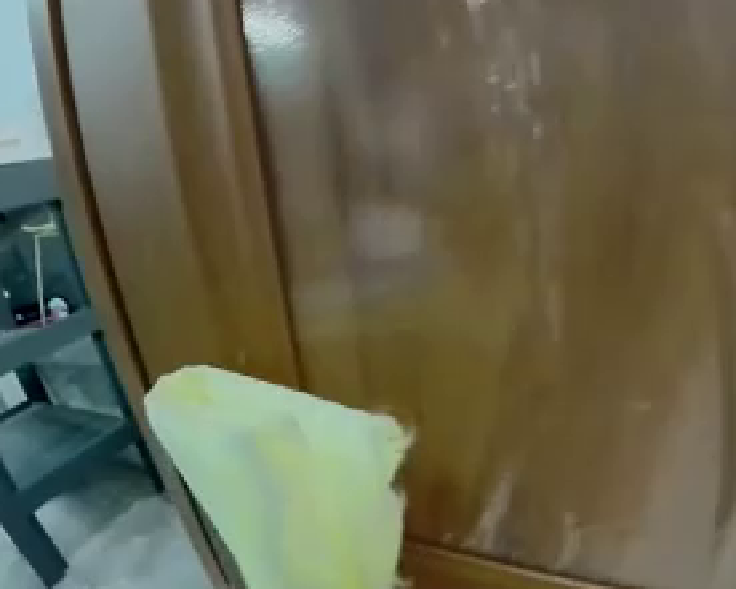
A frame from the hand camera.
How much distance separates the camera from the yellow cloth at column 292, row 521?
Roughly 7.2 cm.
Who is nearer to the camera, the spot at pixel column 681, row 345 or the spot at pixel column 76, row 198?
The spot at pixel column 681, row 345, it seems.
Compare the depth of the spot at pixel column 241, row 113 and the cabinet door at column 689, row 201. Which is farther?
The spot at pixel column 241, row 113 lies farther out.
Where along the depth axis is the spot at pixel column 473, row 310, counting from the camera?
7.0 cm, roughly.
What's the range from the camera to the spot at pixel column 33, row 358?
58.6 cm from the camera.
